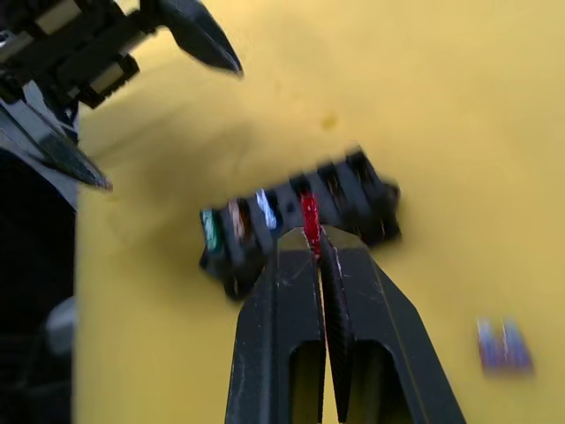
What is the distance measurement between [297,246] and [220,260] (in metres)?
0.094

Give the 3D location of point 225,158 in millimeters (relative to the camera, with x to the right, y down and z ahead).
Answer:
(-39, -35, 233)

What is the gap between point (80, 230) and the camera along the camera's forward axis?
236mm

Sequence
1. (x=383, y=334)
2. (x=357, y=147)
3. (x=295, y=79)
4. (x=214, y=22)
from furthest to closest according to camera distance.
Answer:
(x=295, y=79) > (x=357, y=147) > (x=214, y=22) > (x=383, y=334)

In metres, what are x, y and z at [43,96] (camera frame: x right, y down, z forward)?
(-0.123, -0.058, 0.174)

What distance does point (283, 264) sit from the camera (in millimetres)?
72

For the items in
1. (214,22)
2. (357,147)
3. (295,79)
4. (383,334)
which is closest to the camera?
(383,334)

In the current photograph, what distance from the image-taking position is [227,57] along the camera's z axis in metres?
0.161

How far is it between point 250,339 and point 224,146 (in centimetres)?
19.4

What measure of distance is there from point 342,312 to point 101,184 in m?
0.118

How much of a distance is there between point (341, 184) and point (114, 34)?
0.145 metres

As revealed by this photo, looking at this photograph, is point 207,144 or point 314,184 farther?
point 207,144

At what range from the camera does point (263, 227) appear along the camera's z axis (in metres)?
0.165

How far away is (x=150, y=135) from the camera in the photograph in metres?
0.264

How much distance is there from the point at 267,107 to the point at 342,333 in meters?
0.210

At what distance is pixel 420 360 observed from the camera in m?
0.058

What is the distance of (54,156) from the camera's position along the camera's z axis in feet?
0.443

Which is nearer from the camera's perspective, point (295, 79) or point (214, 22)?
point (214, 22)

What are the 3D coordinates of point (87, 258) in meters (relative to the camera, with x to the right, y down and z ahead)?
(-0.127, 0.032, 0.221)

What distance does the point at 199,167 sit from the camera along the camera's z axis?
9.24 inches

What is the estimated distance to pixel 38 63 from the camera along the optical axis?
6.37 inches

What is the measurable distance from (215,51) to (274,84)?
0.100m

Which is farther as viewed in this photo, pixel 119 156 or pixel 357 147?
pixel 119 156
